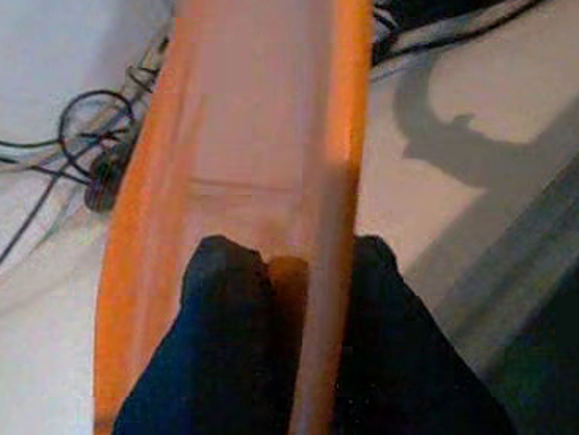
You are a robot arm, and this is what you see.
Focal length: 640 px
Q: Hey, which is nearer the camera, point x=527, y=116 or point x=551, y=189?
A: point x=551, y=189
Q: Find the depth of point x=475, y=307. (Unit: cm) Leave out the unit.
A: 25.1
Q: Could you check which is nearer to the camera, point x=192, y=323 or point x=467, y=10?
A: point x=192, y=323
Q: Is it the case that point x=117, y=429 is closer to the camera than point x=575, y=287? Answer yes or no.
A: Yes
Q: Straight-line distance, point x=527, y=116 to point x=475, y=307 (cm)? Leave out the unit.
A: 12.8
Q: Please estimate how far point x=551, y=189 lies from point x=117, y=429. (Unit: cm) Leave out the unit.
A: 24.9
